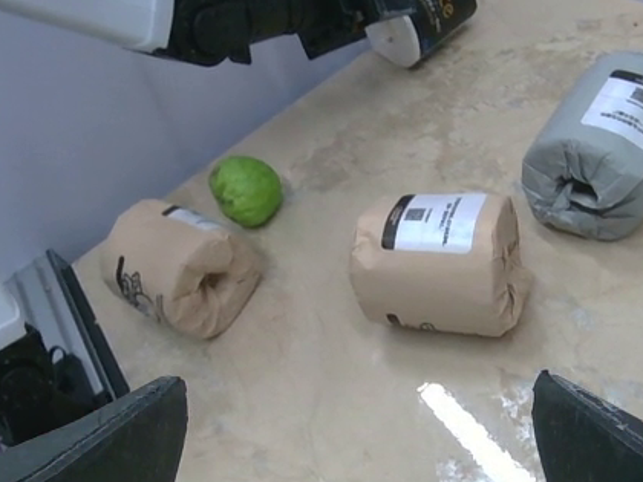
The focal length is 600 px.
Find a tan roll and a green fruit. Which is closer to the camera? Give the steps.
Tan roll: pixel (189, 271), depth ~ 52.8 cm
Green fruit: pixel (247, 187), depth ~ 61.8 cm
Compare the depths: 52.8 < 61.8
Answer: tan roll
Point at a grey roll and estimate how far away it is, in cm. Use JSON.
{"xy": [600, 161], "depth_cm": 44.3}
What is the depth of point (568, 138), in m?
0.454
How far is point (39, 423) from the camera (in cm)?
49.6
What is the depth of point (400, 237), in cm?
44.4
